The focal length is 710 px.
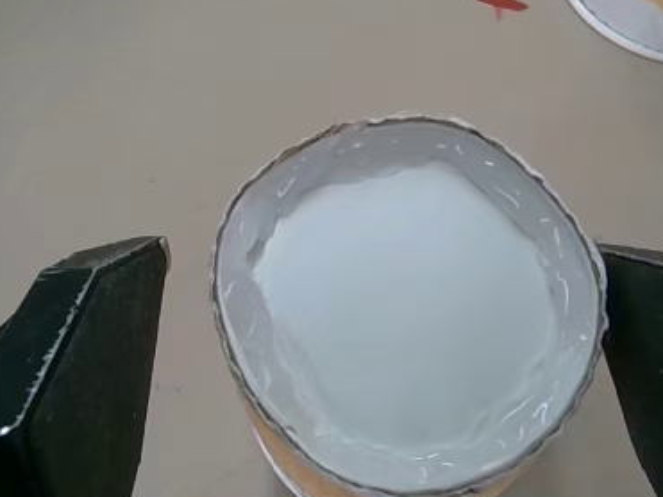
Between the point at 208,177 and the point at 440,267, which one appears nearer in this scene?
the point at 440,267

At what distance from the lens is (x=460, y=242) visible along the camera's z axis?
0.325ft

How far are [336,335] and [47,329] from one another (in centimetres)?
4.1

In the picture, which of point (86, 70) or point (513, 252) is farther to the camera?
point (86, 70)

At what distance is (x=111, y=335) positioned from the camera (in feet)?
0.260

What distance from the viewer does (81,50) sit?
215mm

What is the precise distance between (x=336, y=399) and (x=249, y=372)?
1.3cm

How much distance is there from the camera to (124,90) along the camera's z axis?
20.9 cm

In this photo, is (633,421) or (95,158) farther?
(95,158)

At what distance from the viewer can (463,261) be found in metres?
0.098

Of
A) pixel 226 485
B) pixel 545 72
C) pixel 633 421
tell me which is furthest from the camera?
pixel 545 72

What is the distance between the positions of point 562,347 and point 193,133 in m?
0.139

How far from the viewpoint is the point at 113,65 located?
0.696ft

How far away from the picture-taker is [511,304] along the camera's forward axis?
0.095 m

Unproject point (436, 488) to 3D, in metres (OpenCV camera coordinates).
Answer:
(0.014, 0.032, 0.094)

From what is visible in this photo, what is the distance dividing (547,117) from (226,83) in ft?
0.309

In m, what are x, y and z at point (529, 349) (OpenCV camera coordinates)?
(0.026, 0.013, 0.093)

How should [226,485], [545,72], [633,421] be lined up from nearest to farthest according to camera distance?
[633,421] → [226,485] → [545,72]

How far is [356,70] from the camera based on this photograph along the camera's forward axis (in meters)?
0.208

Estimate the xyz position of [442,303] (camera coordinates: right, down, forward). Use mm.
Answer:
(15, 7, 96)

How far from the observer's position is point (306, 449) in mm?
96

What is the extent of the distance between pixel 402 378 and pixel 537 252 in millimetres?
25

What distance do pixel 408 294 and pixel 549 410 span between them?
0.023m
